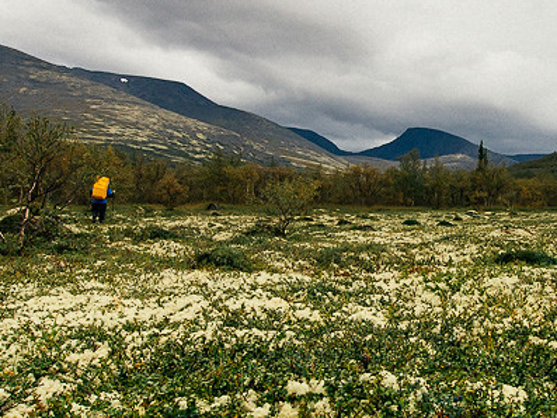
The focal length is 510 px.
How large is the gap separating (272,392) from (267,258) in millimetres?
17632

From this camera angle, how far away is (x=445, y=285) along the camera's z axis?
18350 mm

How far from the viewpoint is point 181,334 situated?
14.4 metres

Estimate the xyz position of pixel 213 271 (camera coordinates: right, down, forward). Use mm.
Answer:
(-2237, 2624, 24165)

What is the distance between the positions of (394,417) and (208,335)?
21.5 feet

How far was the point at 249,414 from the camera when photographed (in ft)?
31.0

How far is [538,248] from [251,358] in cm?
2039

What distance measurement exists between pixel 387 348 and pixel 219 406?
4184 mm

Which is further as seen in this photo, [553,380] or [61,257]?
[61,257]

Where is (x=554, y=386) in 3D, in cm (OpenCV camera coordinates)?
(530, 342, 902)

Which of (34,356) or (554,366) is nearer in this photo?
(554,366)

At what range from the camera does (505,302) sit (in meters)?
15.2

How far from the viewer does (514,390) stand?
8.82 m

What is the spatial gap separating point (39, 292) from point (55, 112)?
56.9 feet

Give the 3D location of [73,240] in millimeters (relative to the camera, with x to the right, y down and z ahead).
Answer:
(-10925, 1612, 34508)

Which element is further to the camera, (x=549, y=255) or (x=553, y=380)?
(x=549, y=255)

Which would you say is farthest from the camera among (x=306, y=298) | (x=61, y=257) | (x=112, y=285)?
(x=61, y=257)

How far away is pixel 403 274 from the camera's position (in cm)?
2166

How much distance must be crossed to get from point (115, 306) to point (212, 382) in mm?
7678

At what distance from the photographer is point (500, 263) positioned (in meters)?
22.8

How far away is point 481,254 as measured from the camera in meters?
26.1

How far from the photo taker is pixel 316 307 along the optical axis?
53.6ft

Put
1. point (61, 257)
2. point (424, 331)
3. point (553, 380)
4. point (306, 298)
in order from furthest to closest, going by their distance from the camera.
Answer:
point (61, 257) > point (306, 298) > point (424, 331) > point (553, 380)
